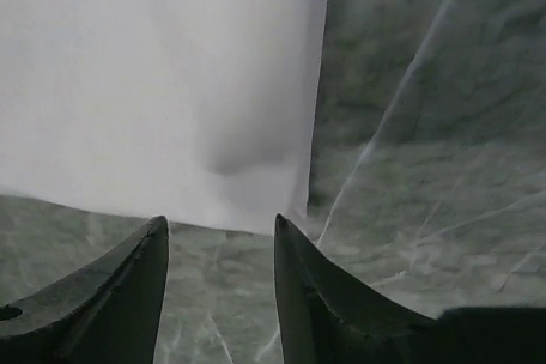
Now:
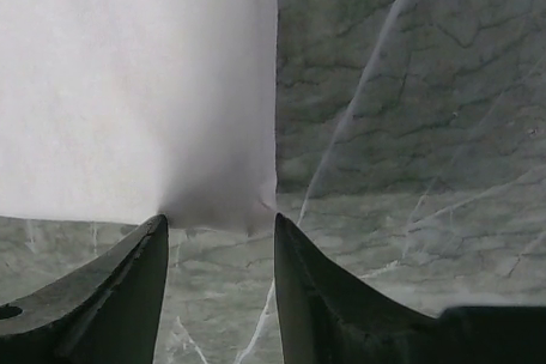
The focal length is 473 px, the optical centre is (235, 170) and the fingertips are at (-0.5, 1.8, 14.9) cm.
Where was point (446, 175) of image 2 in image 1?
[448, 200]
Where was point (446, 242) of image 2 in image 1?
[447, 257]
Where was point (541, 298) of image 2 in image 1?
[535, 304]
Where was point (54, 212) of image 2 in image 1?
[122, 208]
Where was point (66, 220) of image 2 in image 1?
[128, 217]
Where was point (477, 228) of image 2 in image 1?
[473, 246]
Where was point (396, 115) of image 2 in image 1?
[409, 148]
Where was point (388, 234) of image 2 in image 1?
[398, 247]
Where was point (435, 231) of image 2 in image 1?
[437, 247]
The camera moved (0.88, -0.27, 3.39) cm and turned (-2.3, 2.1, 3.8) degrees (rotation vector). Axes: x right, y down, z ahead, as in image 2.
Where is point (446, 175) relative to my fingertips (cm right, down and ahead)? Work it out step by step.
Match in image 1: (448, 200)
Lens distortion: small
Corrected for the turn = (448, 200) rotated by (2.3, -2.1, -3.8) degrees = (428, 167)
Parallax in x = 428 − 446 = -18 px
Pixels from centre = 428 − 235 = 193 px
Depth = (focal length × move right − pixels from centre × move ahead) / parallax = (473 × 0.88 − 193 × 3.39) / (-18) = (416.24 − 654.27) / (-18) = -238.03 / (-18) = 13.2 cm
Right of the camera = (x − centre x) × depth / focal length = (446 − 235) × 13.2 / 473 = 5.9 cm
Down from the camera = (y − centre y) × depth / focal length = (175 − 170) × 13.2 / 473 = 0.1 cm
Offset = (right, down, depth) − fingertips = (5.9, 0.1, 13.2) − (-0.5, 1.8, 14.9) = (6.4, -1.7, -1.7) cm
Would the fingertips close on that exact spot? no
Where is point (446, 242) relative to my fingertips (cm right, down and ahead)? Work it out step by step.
Match in image 1: (447, 257)
Lens distortion: small
Corrected for the turn = (447, 257) rotated by (2.3, -2.1, -3.8) degrees = (430, 223)
Parallax in y = 223 − 242 = -19 px
Pixels from centre = 223 − 170 = 53 px
Depth = (focal length × move down − pixels from centre × move ahead) / parallax = (473 × (-0.27) − 53 × 3.39) / (-19) = (-127.71 − 179.67) / (-19) = -307.38 / (-19) = 16.2 cm
Right of the camera = (x − centre x) × depth / focal length = (446 − 235) × 16.2 / 473 = 7.2 cm
Down from the camera = (y − centre y) × depth / focal length = (242 − 170) × 16.2 / 473 = 2.5 cm
Offset = (right, down, depth) − fingertips = (7.2, 2.5, 16.2) − (-0.5, 1.8, 14.9) = (7.7, 0.7, 1.3) cm
Would the fingertips close on that exact spot? no
